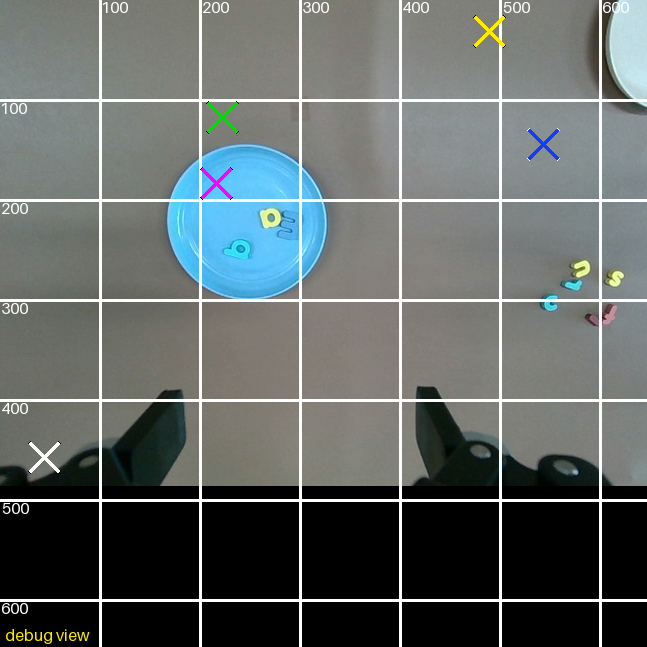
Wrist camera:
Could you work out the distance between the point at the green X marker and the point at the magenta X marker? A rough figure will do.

8 centimeters

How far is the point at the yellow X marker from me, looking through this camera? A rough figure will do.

51 centimeters

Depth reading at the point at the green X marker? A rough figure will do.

49 centimeters

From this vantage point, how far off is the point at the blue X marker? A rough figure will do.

54 centimeters

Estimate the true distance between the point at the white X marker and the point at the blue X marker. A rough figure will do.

83 centimeters

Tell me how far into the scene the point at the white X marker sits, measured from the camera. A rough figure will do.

55 centimeters

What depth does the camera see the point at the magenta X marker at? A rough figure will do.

50 centimeters

